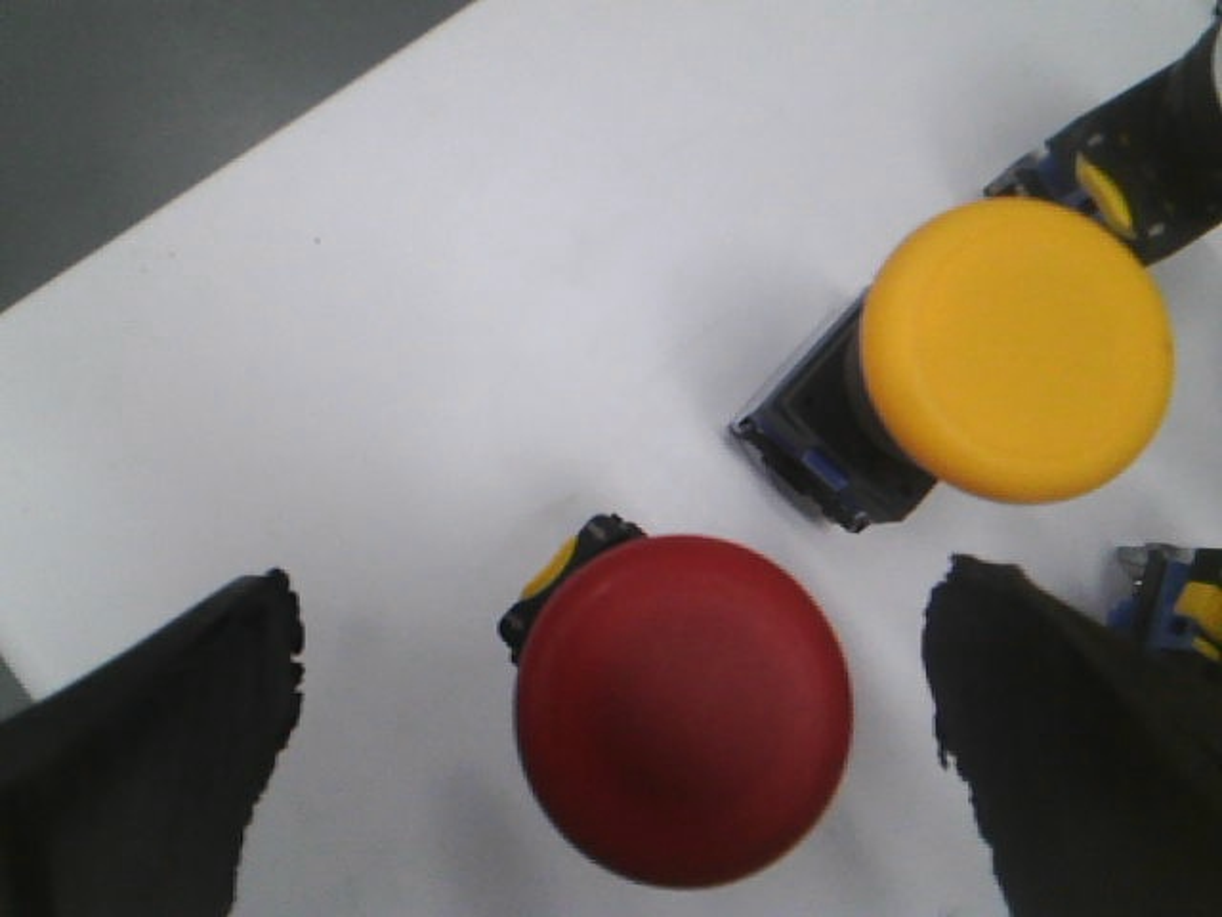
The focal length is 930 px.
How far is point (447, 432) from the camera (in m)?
0.180
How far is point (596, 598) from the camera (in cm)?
10.5
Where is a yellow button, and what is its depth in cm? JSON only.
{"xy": [1014, 350], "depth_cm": 11.2}
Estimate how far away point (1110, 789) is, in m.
0.076
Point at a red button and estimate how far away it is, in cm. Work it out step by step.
Pixel: (682, 711)
Edge pixels: (552, 823), (795, 580)
Span in the image = √((795 - 552)² + (823 - 580)²) = 344 px
True span ≈ 3.8 cm
Distance from the camera = focal length × true span / span in the image = 930 × 3.8 / 344 = 10.3 cm
